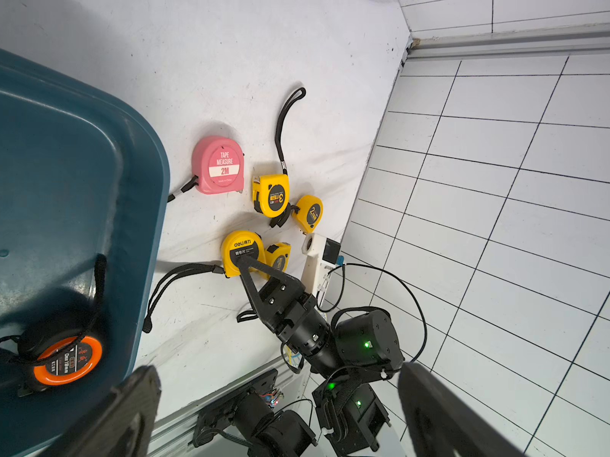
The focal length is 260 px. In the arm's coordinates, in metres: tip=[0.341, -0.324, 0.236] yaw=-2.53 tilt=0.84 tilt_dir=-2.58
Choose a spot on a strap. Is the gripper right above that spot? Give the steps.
Strap: pixel (300, 91)
Going straight down, the gripper lands at: (85, 208)
Gap right in the picture ≈ 0.290 m
Gap up in the picture ≈ 0.074 m
Picture right, in the arm's axes = (cos(yaw), sin(yaw)) = (cos(-2.53), sin(-2.53)) = (-0.819, -0.574)
Picture up, in the arm's axes = (-sin(yaw), cos(yaw)) = (0.574, -0.819)
Move = gap right * picture right + gap up * picture up = 0.290 * (-0.819, -0.574) + 0.074 * (0.574, -0.819) = (-0.195, -0.227) m
Target = tip + move = (0.341, -0.324) + (-0.195, -0.227) = (0.146, -0.551) m
Length of the move = sqrt((-0.195)^2 + (-0.227)^2) = 0.299 m
Lined up (within 0.02 m)? 0.299 >= 0.02, so no
